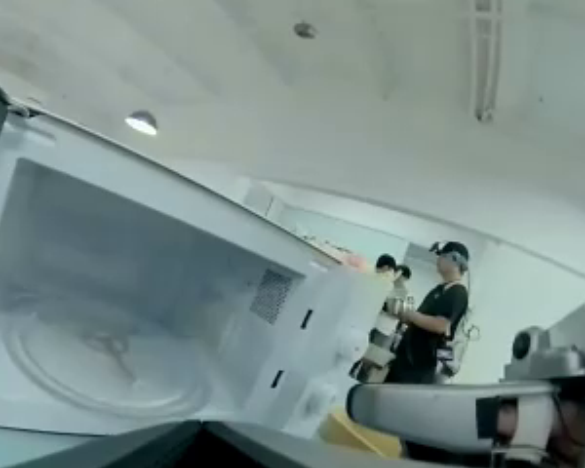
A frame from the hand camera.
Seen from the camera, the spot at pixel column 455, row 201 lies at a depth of 125.6 inches.
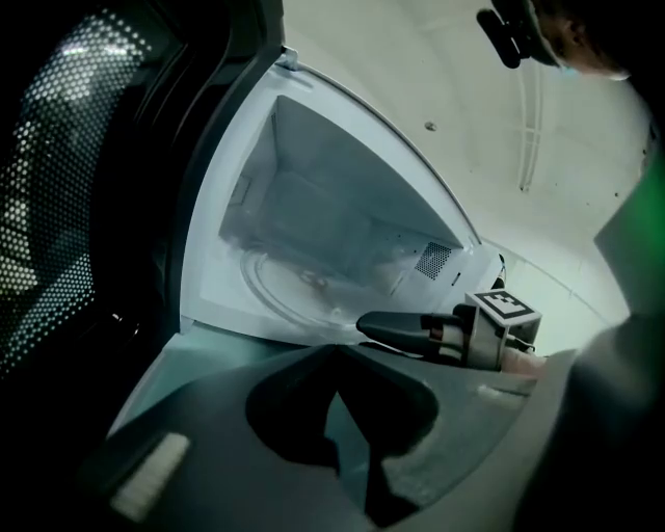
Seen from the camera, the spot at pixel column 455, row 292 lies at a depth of 8.5 inches.
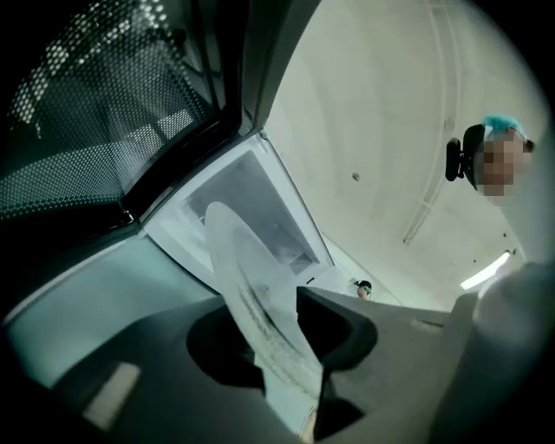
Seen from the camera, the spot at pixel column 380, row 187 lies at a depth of 98.9 inches.
